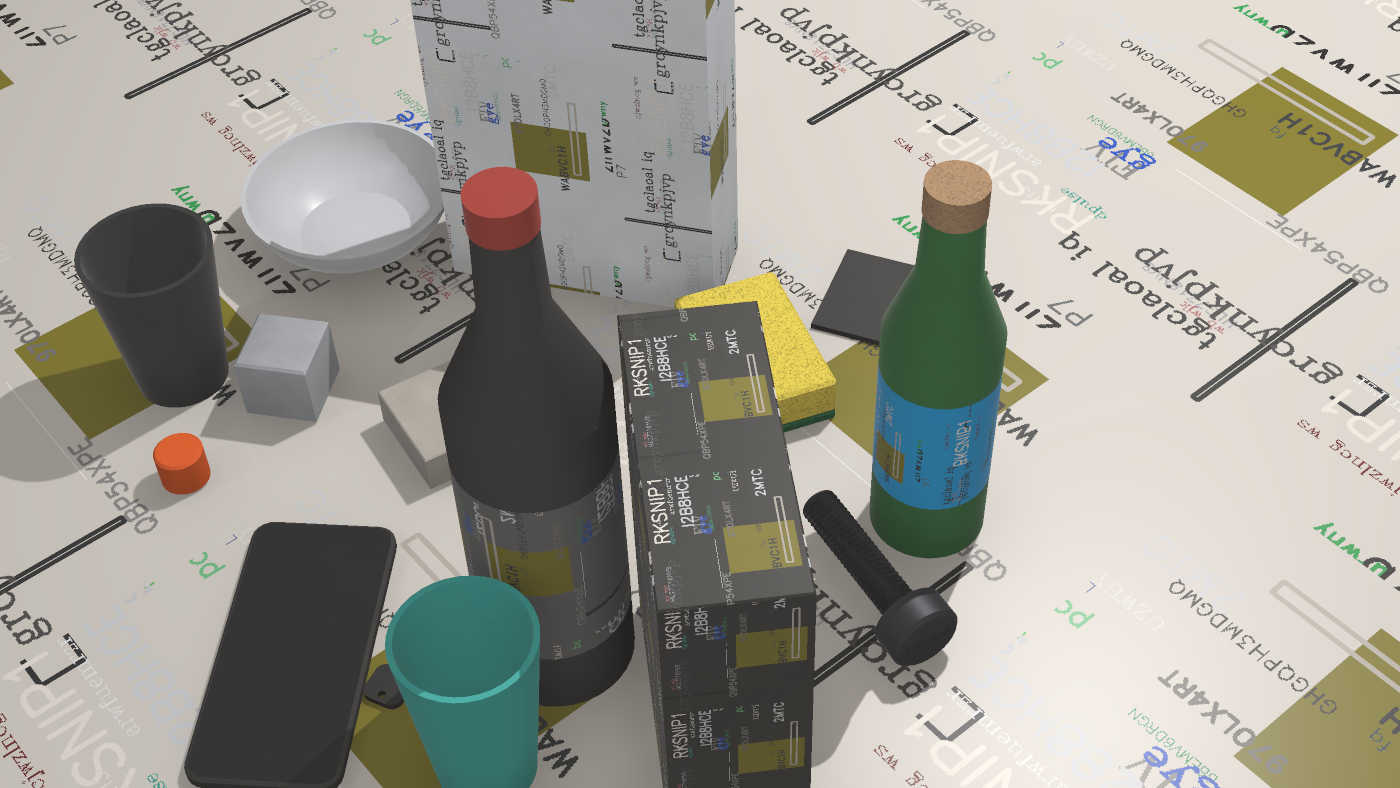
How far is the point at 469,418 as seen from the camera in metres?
0.825

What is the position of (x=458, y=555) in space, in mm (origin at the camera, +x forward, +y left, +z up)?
(1026, 126, -84)

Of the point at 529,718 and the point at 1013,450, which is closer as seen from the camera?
the point at 529,718

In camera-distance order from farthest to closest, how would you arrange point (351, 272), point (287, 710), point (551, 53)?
point (351, 272) > point (551, 53) > point (287, 710)

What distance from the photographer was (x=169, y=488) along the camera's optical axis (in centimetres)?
105.5

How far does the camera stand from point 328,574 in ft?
3.312

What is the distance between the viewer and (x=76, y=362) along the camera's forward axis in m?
1.127

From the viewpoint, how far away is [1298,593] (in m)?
0.996

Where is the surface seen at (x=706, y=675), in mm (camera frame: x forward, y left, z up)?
(773, -3, -111)

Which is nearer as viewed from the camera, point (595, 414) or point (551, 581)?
point (595, 414)

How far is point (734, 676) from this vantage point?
77.6 centimetres

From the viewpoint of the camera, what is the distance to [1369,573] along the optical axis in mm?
1004

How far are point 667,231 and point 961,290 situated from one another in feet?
0.823

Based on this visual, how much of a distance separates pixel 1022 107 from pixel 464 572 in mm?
492

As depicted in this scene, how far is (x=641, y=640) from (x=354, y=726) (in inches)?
5.78

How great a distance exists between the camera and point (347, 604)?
99.6cm

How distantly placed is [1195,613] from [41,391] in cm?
64.3
